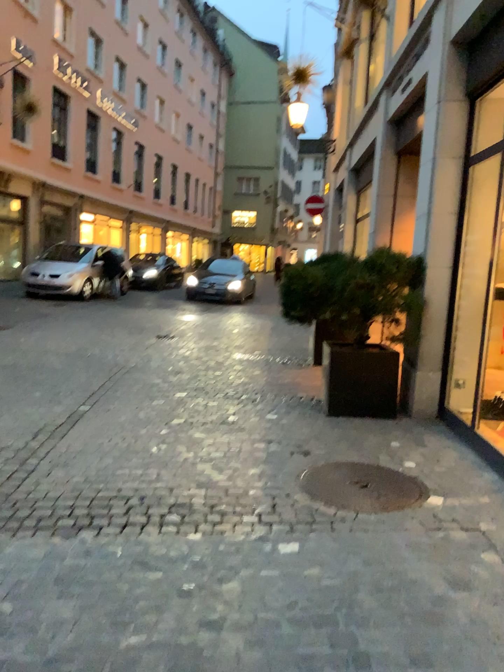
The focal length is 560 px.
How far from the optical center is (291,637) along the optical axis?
1.94 meters

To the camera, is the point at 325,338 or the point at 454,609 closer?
the point at 454,609

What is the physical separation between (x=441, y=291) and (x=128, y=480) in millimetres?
2954

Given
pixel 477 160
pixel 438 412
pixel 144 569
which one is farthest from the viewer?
pixel 438 412

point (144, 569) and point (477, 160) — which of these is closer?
point (144, 569)

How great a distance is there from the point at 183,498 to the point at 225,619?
3.61 ft

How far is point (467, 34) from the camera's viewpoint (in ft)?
13.6

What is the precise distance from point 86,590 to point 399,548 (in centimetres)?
141

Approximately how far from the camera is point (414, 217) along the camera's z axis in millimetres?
4750

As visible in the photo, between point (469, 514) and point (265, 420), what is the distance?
6.75 ft

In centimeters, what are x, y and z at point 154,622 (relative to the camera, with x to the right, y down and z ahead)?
(-35, 106, 200)

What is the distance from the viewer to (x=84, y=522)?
109 inches

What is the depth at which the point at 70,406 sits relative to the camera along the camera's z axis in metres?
4.86

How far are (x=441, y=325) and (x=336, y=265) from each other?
1021 mm

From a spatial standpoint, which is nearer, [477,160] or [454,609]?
[454,609]

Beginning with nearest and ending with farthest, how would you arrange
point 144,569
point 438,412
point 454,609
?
1. point 454,609
2. point 144,569
3. point 438,412

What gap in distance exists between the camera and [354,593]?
224cm

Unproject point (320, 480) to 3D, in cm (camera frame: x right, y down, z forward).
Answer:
(42, 93, 341)

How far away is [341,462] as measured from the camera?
148 inches

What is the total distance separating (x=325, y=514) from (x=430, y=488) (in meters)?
0.79

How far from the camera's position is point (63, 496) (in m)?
3.08

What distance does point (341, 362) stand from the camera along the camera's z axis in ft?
15.7

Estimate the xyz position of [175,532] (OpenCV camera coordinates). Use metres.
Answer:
(-0.36, 0.99, 2.69)
